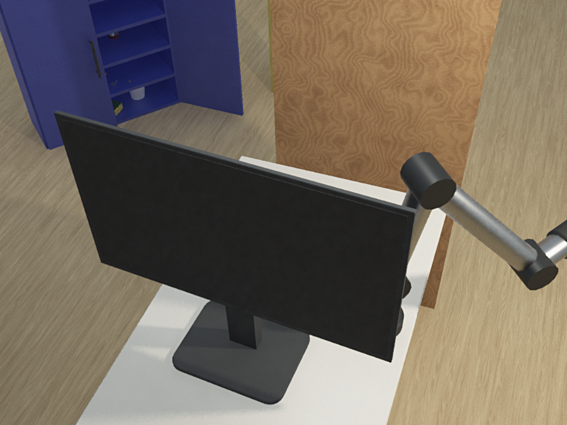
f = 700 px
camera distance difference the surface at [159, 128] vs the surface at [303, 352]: 1.6 metres.
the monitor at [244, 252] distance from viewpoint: 1.1 metres.
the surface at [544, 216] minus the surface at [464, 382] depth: 0.5 metres.
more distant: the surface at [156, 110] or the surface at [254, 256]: The surface at [156, 110].
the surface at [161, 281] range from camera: 1.2 metres.
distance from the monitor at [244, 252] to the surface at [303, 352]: 0.3 metres.
